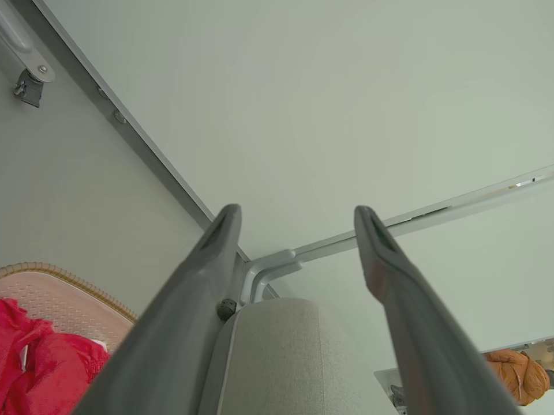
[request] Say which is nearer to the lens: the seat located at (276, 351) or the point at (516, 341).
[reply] The seat located at (276, 351) is closer to the camera.
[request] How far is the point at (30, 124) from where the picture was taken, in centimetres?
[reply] Looks like 54 centimetres.
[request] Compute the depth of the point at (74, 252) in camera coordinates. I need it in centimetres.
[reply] Depth: 54 centimetres.
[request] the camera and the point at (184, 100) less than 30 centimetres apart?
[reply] no
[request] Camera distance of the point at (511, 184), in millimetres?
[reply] Estimated at 746 millimetres.
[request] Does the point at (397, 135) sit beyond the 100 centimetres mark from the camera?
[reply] no
